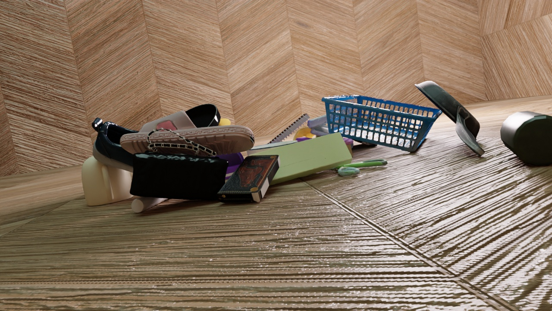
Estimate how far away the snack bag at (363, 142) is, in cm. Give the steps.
Edge pixels: (349, 137), (375, 146)
Physical span: about 8.2 cm
Apparent span = sqrt((375 - 349)^2 + (146 - 137)^2) = 28 px
Focal length: about 400 px
Depth = focal length * physical span / apparent span = 400 * 8.2 / 28 = 117.1 cm
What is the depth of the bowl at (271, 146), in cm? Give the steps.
Edge pixels: (246, 153), (295, 140)
Physical span: about 11.3 cm
Apparent span = sqrt((295 - 246)^2 + (153 - 140)^2) = 51 px
Depth = focal length * physical span / apparent span = 400 * 11.3 / 51 = 88.6 cm
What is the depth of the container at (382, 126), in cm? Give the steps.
Edge pixels: (322, 99), (436, 119)
Physical span: about 30.4 cm
Apparent span = sqrt((436 - 322)^2 + (119 - 99)^2) = 116 px
Depth = focal length * physical span / apparent span = 400 * 30.4 / 116 = 104.8 cm
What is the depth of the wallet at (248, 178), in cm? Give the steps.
Edge pixels: (218, 198), (278, 155)
Physical span: about 12.0 cm
Apparent span = sqrt((278 - 218)^2 + (198 - 155)^2) = 74 px
Depth = focal length * physical span / apparent span = 400 * 12.0 / 74 = 64.9 cm
